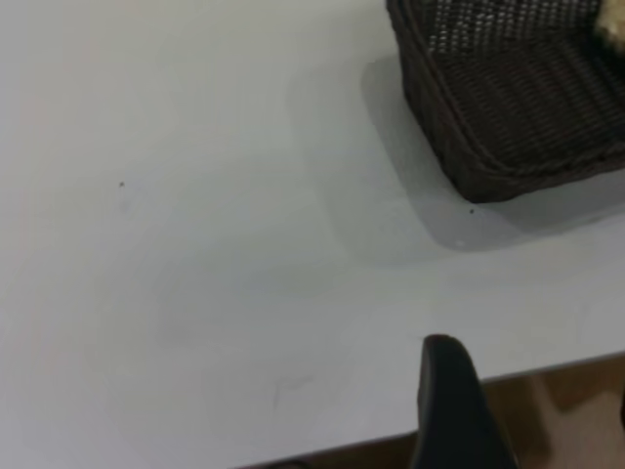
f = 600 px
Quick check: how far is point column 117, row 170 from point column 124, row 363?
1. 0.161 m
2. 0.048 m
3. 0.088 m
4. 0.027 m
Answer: 1
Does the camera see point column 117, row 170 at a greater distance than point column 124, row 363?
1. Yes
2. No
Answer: 1
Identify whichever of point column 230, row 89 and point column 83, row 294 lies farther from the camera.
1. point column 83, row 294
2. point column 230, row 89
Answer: 2
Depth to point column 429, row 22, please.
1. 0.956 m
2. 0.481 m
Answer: 2
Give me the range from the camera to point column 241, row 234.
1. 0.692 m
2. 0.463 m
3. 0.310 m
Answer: 2
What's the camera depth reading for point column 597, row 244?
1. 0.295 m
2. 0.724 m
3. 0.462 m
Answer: 3
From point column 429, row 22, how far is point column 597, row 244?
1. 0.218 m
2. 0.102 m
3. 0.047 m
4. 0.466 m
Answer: 1
